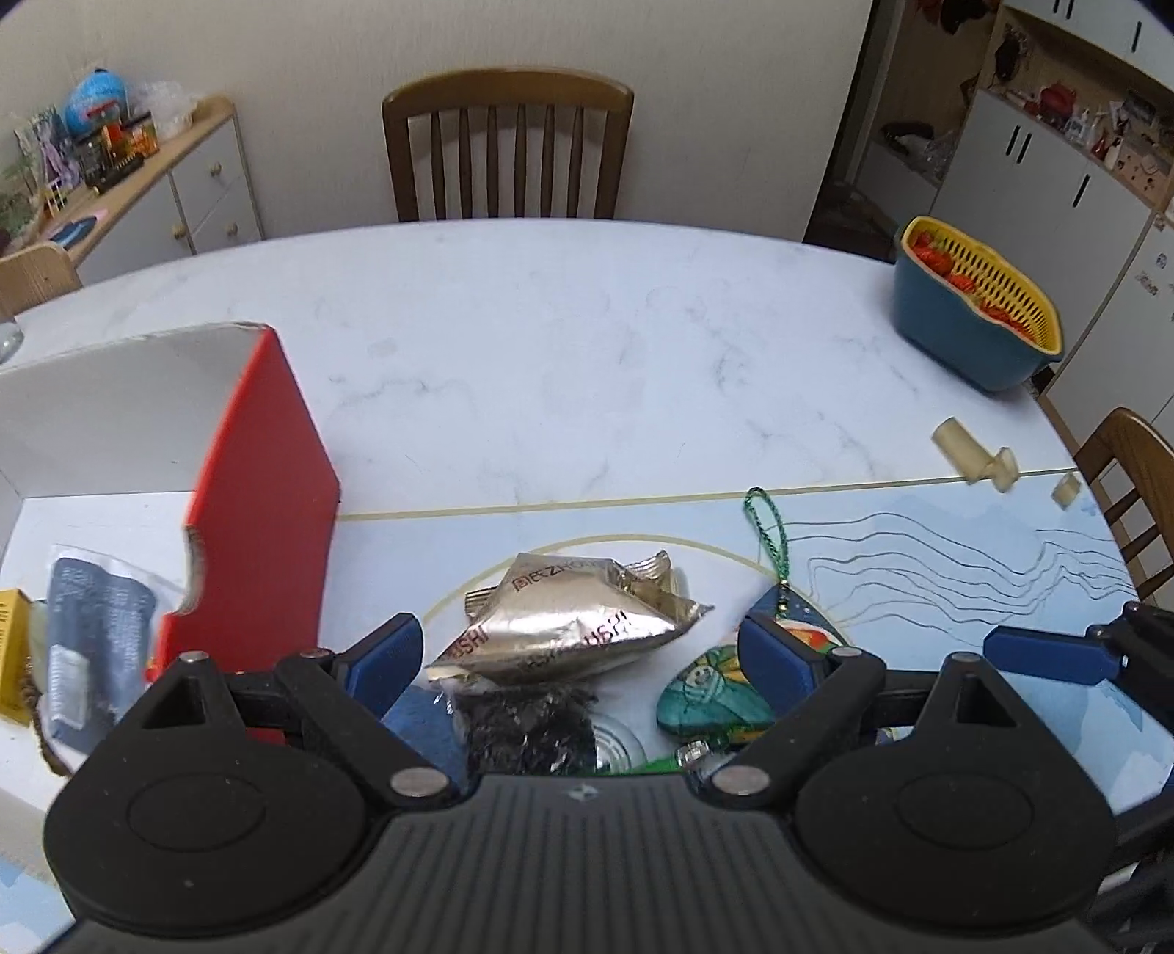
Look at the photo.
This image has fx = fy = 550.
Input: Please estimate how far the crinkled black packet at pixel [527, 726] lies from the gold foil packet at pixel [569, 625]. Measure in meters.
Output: approx 0.038 m
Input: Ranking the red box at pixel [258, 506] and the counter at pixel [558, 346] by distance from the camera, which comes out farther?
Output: The counter, it's more distant.
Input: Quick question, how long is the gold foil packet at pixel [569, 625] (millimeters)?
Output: It's 82 mm long.
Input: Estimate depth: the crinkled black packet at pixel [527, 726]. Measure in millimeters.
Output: It's roughly 174 mm from the lens.
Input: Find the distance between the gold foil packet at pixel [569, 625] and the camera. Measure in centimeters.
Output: Somewhere near 18.1 cm.
